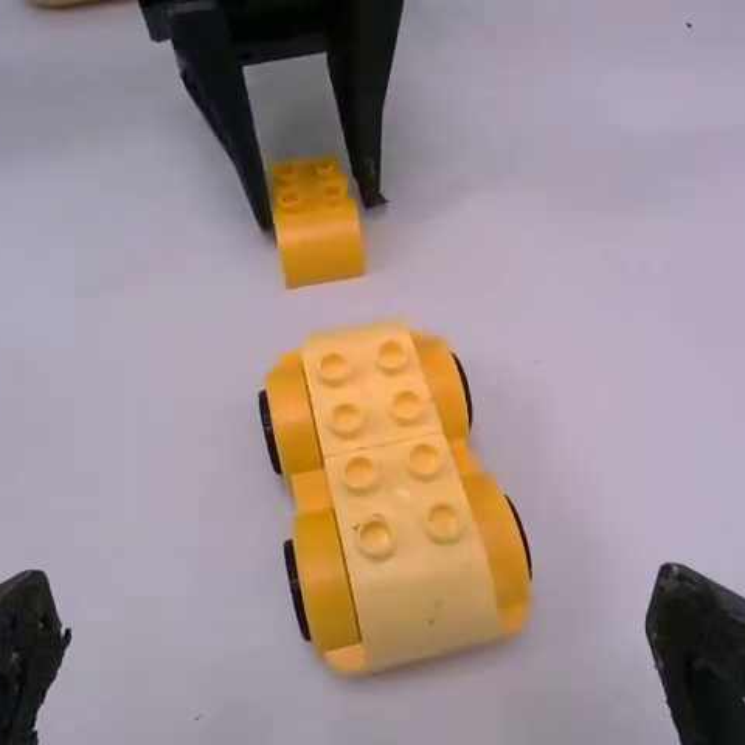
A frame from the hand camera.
Q1. Tell me the sideways distance I'd have to cover to line up with the yellow car. In cm, please.
A1. right 0.8 cm

Q2. Determine the axial distance between the fingertips and the yellow car. In cm, please.
A2. 4.8 cm

